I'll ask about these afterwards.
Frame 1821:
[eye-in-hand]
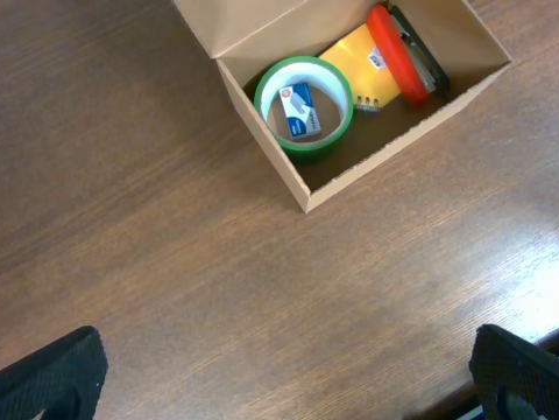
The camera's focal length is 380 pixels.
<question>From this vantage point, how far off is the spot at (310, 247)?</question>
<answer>37.4 centimeters</answer>
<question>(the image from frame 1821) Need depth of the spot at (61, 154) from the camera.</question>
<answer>40.1 centimeters</answer>
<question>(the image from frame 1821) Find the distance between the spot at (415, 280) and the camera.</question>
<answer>36.5 centimeters</answer>
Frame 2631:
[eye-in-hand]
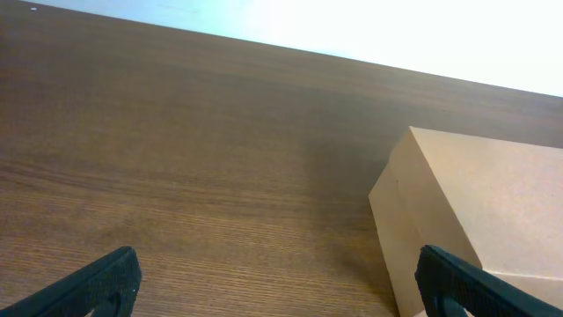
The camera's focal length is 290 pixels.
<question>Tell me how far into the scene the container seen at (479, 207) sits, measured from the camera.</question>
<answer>19.3 centimeters</answer>
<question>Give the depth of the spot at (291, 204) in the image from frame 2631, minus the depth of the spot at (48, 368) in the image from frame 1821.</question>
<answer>22.3 centimeters</answer>
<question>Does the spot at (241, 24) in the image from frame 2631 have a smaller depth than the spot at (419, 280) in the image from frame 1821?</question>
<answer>no</answer>
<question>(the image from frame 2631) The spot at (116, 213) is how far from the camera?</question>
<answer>25.7 centimeters</answer>
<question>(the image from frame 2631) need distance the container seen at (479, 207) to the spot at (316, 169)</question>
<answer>17.8 centimeters</answer>
